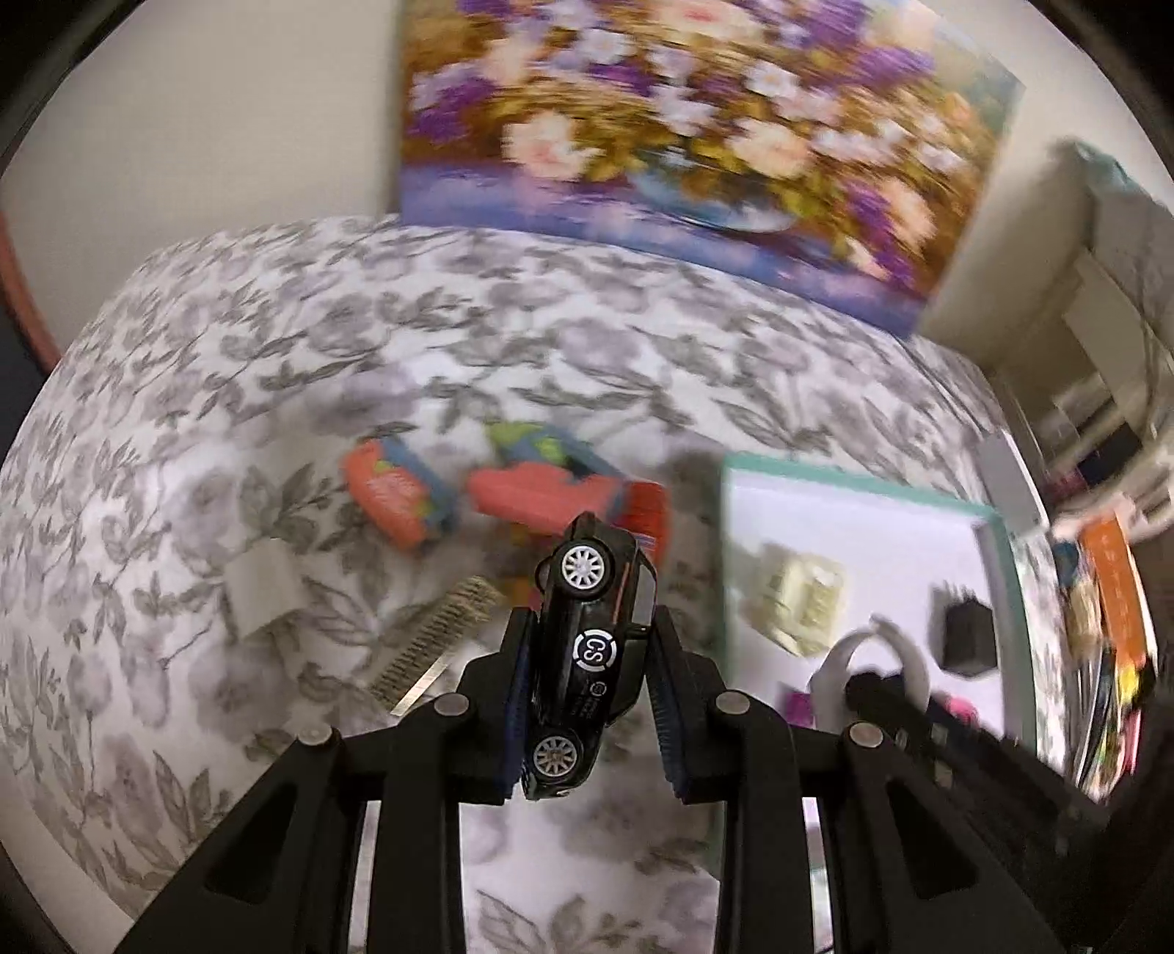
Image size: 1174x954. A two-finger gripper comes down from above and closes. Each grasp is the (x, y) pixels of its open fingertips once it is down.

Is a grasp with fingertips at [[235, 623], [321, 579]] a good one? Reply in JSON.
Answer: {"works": true}

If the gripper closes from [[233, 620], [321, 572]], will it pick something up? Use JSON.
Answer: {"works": true}

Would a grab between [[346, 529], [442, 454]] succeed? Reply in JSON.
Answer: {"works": true}

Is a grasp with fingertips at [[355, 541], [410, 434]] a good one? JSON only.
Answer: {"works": true}

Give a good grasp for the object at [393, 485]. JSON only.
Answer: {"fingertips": [[359, 536], [442, 461]]}

